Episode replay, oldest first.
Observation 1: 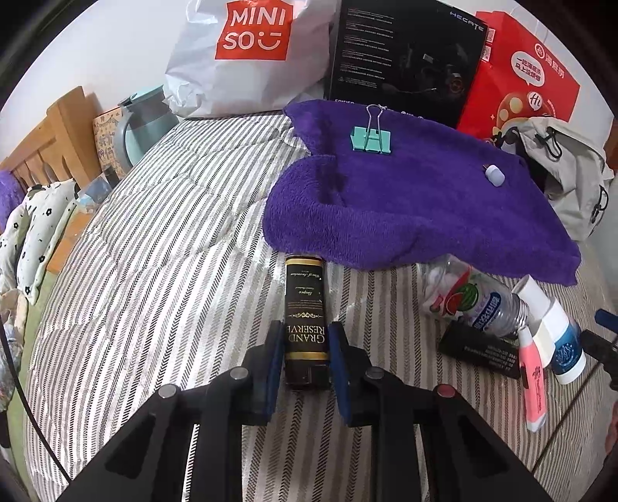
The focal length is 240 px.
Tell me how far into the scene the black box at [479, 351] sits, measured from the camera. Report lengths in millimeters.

107 mm or so.

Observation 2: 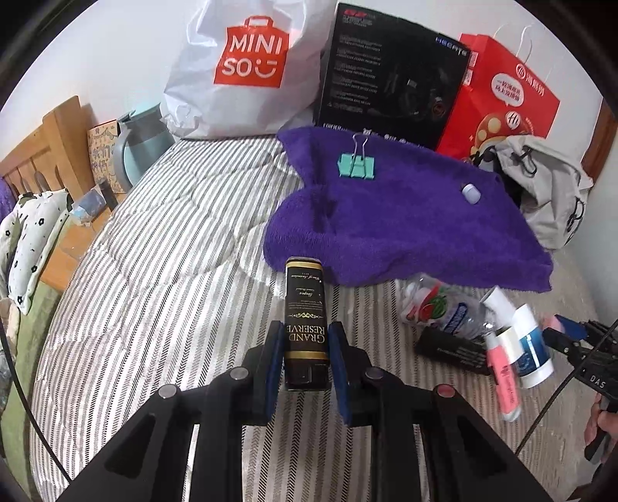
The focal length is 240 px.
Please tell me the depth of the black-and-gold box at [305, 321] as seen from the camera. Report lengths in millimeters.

Roughly 119 mm.

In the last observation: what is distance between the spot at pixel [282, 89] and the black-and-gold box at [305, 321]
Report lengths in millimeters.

About 287 mm apart.

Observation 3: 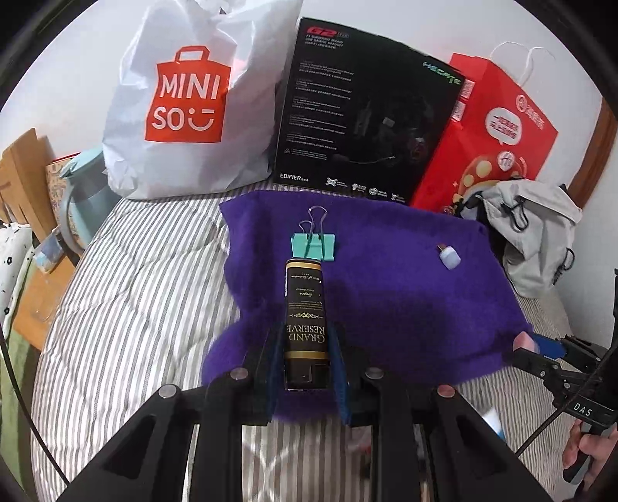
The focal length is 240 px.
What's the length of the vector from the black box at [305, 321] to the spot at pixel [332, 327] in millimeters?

Just about 15 mm.

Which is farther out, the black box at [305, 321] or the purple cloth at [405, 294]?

It would be the purple cloth.

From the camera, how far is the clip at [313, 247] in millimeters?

I'd say 232 mm.

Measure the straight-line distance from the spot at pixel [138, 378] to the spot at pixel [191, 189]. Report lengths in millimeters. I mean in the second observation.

approx 200 mm

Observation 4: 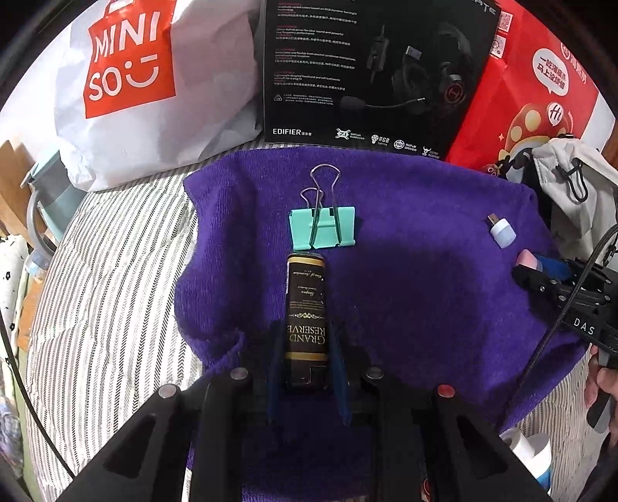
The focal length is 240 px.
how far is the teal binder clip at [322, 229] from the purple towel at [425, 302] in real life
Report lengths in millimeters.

Around 83 mm, point to point.

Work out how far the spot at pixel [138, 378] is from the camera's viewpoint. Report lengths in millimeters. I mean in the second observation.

118 mm or so.

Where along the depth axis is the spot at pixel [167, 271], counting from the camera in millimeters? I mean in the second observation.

It's roughly 171 mm from the lens.

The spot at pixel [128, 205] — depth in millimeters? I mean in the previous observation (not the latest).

252 mm.

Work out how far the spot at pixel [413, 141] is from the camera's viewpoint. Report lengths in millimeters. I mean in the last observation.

Depth: 211 mm.

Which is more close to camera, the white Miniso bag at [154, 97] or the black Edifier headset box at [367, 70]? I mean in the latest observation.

The white Miniso bag is closer to the camera.

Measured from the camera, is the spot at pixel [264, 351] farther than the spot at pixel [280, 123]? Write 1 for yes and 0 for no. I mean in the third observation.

0

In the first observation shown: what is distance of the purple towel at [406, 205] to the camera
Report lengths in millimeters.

Close to 180 mm.

